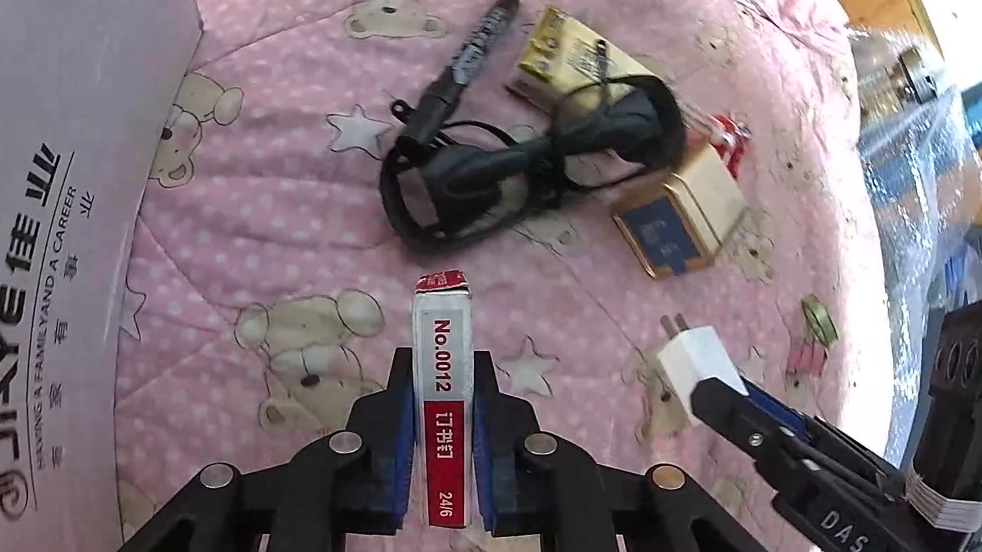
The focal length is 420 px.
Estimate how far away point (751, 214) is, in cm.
24.0
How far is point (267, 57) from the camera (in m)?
0.173
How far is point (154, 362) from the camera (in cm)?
13.5
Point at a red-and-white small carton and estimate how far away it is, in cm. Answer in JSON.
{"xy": [442, 295], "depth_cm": 9.7}
